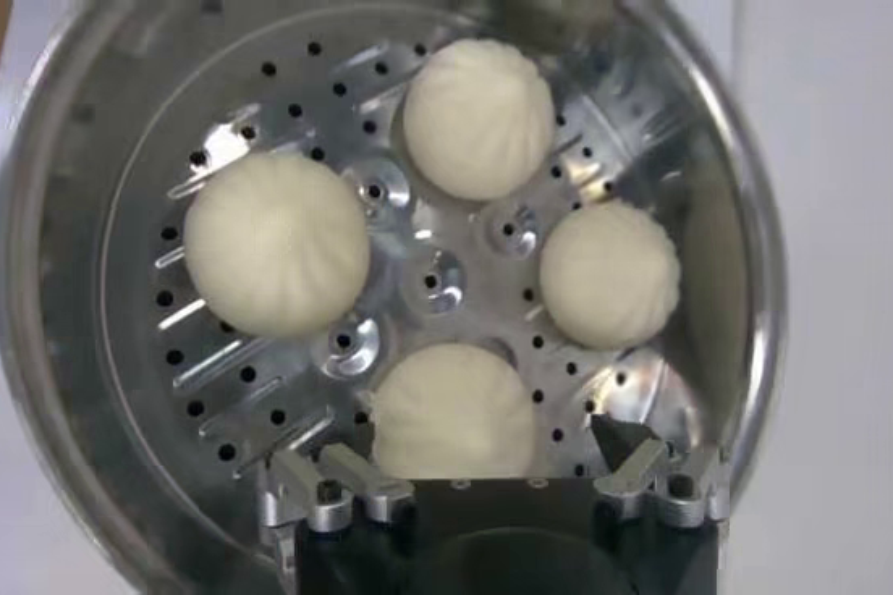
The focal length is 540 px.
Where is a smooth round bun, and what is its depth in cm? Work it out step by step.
Pixel: (478, 109)
Opposite edges: (429, 177), (530, 61)
Span in the image = √((530 - 429)² + (177 - 61)²) = 154 px
Physical span ≈ 6.8 cm
Distance from the camera = focal length × physical span / span in the image = 540 × 6.8 / 154 = 23.8 cm
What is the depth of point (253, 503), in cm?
22.2
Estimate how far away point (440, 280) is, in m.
0.258
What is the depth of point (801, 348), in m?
0.426
